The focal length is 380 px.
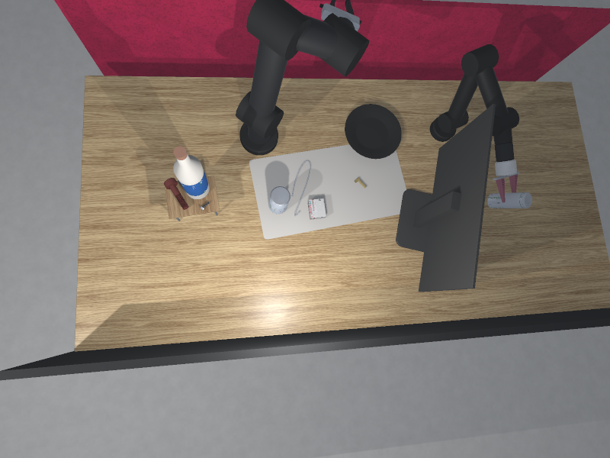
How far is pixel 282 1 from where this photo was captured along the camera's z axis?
2.825 ft

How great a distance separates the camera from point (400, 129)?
56.86 inches

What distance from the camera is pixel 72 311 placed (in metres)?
1.941

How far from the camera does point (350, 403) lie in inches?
80.14

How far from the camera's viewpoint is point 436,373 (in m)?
2.125

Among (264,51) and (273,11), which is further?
(264,51)

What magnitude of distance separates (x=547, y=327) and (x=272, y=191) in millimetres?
874

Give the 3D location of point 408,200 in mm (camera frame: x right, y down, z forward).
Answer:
(379, -105, 1406)

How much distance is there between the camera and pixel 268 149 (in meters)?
1.348

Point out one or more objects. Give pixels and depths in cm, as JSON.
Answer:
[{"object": "box", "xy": [316, 208], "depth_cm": 133.4}, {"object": "can", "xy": [279, 199], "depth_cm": 122.7}, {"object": "plate", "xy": [373, 131], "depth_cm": 144.6}, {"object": "bottle", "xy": [191, 174], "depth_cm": 102.2}]

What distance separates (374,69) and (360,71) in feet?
0.192

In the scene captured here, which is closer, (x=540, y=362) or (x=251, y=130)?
(x=251, y=130)

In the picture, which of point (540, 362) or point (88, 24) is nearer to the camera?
point (88, 24)

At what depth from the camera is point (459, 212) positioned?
112.5 cm

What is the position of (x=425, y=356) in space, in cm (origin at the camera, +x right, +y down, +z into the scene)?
(66.9, 70.7, 213.5)

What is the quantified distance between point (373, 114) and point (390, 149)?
0.499ft

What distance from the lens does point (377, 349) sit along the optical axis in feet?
6.916

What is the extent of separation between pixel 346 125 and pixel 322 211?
13.62 inches
